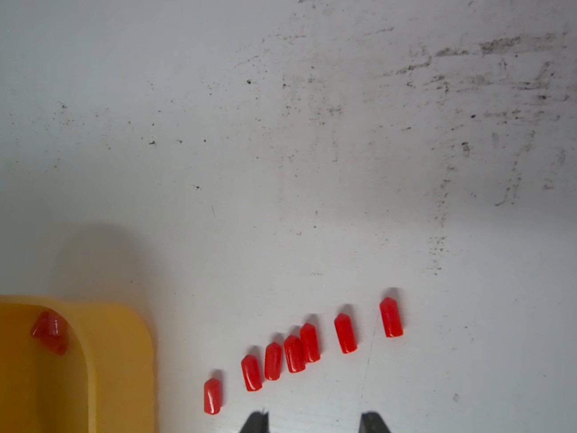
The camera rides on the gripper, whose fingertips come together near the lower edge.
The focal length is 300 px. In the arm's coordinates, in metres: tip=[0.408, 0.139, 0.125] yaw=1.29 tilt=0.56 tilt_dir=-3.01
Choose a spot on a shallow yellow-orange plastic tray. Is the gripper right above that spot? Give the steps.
Shallow yellow-orange plastic tray: at (26, 400)
Going straight down, the gripper lands at: (348, 347)
Gap right in the picture: about -0.296 m
Gap up in the picture: about -0.067 m
Picture right, in the arm's axes = (cos(yaw), sin(yaw)) = (cos(1.29), sin(1.29)) = (0.277, 0.961)
Picture up, in the arm's axes = (-sin(yaw), cos(yaw)) = (-0.961, 0.277)
Move = gap right * picture right + gap up * picture up = -0.296 * (0.277, 0.961) + (-0.067) * (-0.961, 0.277) = (-0.018, -0.303) m
Target = tip + move = (0.408, 0.139) + (-0.018, -0.303) = (0.390, -0.164) m
Length of the move = sqrt((-0.018)^2 + (-0.303)^2) = 0.304 m
Lined up (within 0.02 m)? 0.304 >= 0.02, so no
